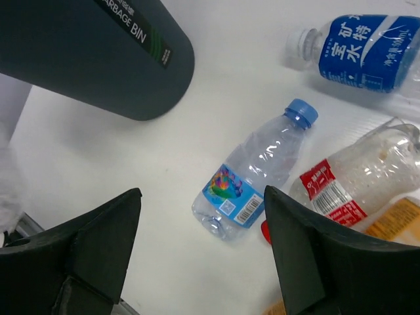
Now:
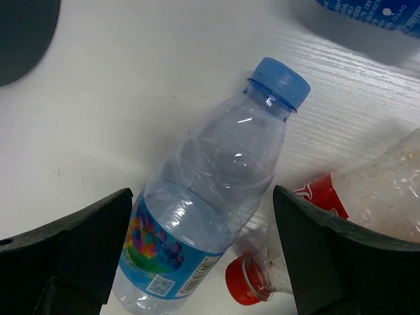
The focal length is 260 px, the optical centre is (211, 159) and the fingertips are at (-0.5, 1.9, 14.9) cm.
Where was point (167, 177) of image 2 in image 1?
[238, 152]
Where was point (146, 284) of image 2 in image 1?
[219, 204]
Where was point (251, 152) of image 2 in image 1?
[285, 143]
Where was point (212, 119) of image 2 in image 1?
[265, 126]
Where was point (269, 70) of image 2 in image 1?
[296, 104]
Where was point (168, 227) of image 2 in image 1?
[236, 173]
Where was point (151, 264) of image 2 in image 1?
[224, 193]
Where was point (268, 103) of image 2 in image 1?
[295, 119]
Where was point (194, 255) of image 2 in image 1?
[248, 190]
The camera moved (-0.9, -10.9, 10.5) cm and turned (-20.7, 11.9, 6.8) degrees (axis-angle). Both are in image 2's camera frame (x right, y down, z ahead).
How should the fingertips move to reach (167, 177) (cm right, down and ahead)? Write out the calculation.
In image 1: (238, 152)
Lens distortion: small
With the camera's turn undone = (238, 152) rotated by (20.7, -11.9, -6.8) degrees = (176, 52)
Shift in y = 52 − 177 = -125 px
Pixels from centre = 52 − 159 = -107 px
Depth = (focal length × move down − pixels from centre × move ahead) ÷ shift = (260 × (-10.9) − (-107) × 10.5) ÷ (-125) = (-2834 − (-1123.5)) ÷ (-125) = -1710.5 ÷ (-125) = 13.7 cm
Right of the camera = (x − centre x) × depth ÷ focal length = (167 − 211) × 13.7 ÷ 260 = -2.3 cm
Down from the camera = (y − centre y) × depth ÷ focal length = (177 − 159) × 13.7 ÷ 260 = 0.9 cm
Offset = (right, down, depth) − fingertips = (-2.3, 0.9, 13.7) − (-0.5, 1.9, 14.9) = (-1.8, -1.0, -1.2) cm
Would closing now pinch that exact spot? maybe
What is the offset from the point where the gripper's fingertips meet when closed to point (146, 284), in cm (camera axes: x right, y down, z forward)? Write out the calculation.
In image 1: (219, 204)
Lens distortion: small
With the camera's turn undone = (219, 204) rotated by (20.7, -11.9, -6.8) degrees = (164, 111)
Shift in y = 111 − 284 = -173 px
Pixels from centre = 111 − 159 = -48 px
Depth = (focal length × move down − pixels from centre × move ahead) ÷ shift = (260 × (-10.9) − (-48) × 10.5) ÷ (-173) = (-2834 − (-504)) ÷ (-173) = -2330 ÷ (-173) = 13.5 cm
Right of the camera = (x − centre x) × depth ÷ focal length = (146 − 211) × 13.5 ÷ 260 = -3.4 cm
Down from the camera = (y − centre y) × depth ÷ focal length = (284 − 159) × 13.5 ÷ 260 = 6.5 cm
Offset = (right, down, depth) − fingertips = (-3.4, 6.5, 13.5) − (-0.5, 1.9, 14.9) = (-2.9, 4.6, -1.4) cm
Would closing now pinch that exact spot? no
